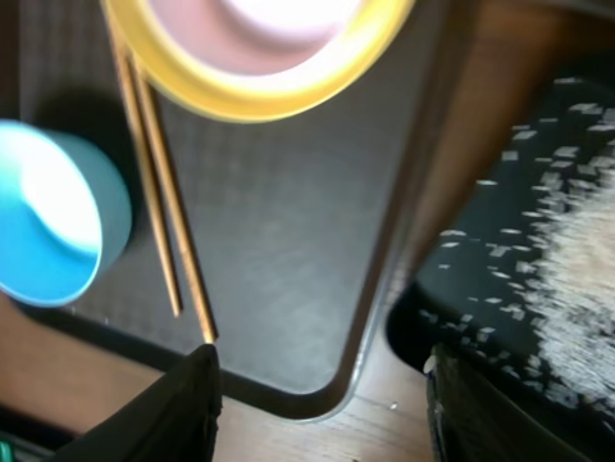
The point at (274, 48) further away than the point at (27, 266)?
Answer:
No
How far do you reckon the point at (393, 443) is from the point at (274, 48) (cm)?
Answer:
I get 28.0 centimeters.
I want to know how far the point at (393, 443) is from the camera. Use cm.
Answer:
I'd estimate 30.2 centimeters.
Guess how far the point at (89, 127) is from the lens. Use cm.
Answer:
29.3 centimeters.
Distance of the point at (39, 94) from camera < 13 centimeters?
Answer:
No
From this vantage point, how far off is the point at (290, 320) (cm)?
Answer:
Approximately 29.4 centimeters.
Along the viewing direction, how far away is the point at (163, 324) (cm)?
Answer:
It's about 32.4 centimeters away.
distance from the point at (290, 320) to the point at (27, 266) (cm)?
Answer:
My estimate is 19.6 centimeters.
